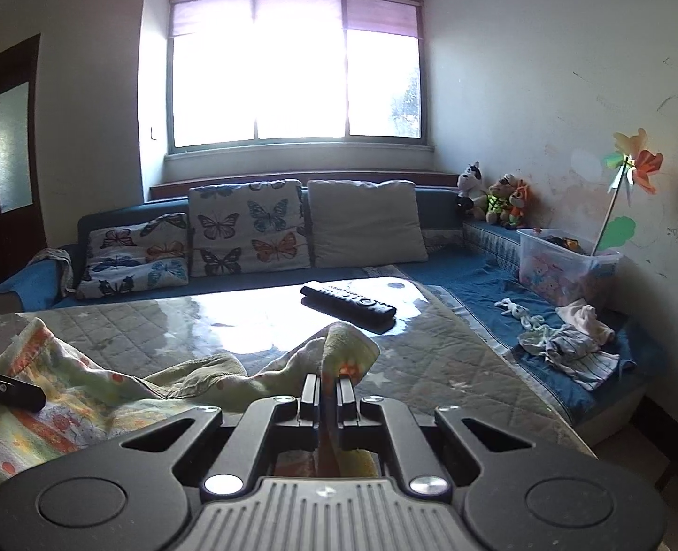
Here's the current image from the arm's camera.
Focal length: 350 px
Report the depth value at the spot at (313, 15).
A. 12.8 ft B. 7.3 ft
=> B. 7.3 ft
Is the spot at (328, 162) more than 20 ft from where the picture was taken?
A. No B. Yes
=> A. No
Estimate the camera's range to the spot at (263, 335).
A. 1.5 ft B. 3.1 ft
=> A. 1.5 ft
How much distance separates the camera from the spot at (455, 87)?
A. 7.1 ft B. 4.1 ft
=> A. 7.1 ft
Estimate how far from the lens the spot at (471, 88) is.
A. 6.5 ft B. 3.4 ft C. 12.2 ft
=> A. 6.5 ft
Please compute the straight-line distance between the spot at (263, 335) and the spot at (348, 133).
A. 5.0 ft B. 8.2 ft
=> B. 8.2 ft
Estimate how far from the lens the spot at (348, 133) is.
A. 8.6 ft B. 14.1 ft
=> A. 8.6 ft
